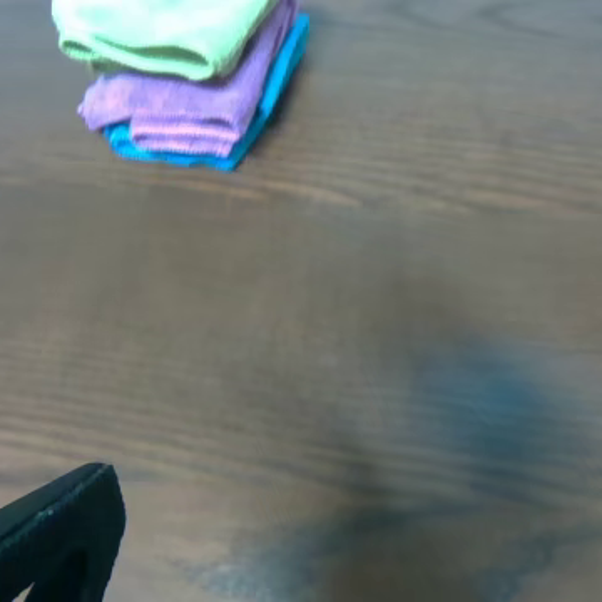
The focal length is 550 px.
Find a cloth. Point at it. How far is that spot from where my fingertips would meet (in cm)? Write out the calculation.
Where the fingertips would meet: pixel (360, 494), depth: about 9.5 cm
Cloth: pixel (179, 39), depth: about 31.2 cm
Ahead = object depth - fingertip depth = 31.2 - 9.5 = 21.7 cm
Right of the fingertips: about -10.7 cm
Down from the fingertips: about -18.6 cm
Distance = sqrt(ahead^2 + right^2 + down^2) = sqrt(21.7^2 + (-10.7)^2 + (-18.6)^2) = 30.5 cm
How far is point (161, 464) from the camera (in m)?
0.26
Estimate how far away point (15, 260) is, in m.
0.33
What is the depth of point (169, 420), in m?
0.27
